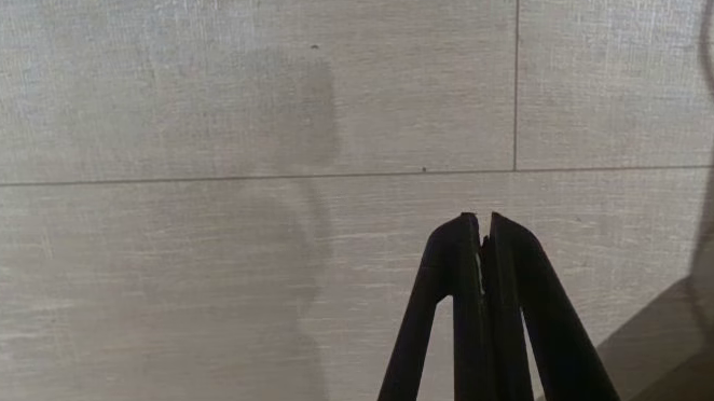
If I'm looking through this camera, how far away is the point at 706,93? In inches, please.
Its depth is about 16.0 inches.
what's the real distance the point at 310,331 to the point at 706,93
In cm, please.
About 29.3 centimeters apart.
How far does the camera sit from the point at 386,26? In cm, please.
Around 41.5 centimeters.
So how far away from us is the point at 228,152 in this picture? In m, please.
About 0.447 meters.
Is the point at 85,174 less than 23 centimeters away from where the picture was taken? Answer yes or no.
no
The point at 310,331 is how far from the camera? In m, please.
Estimated at 0.479 meters.
